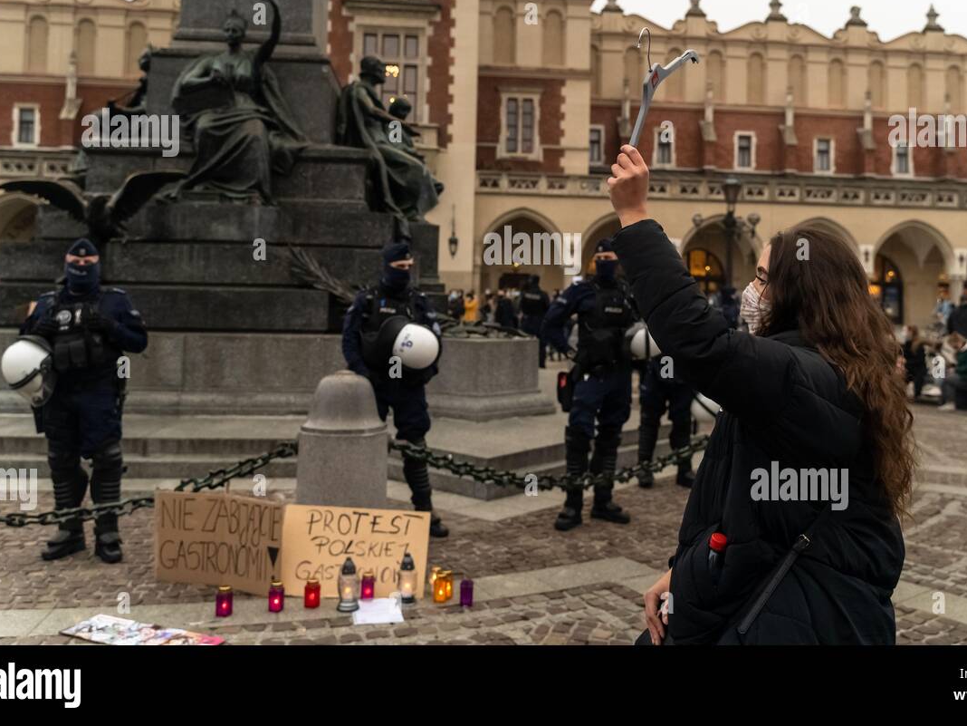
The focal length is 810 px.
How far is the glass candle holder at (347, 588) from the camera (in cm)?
409.0
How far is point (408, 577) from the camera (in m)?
4.21
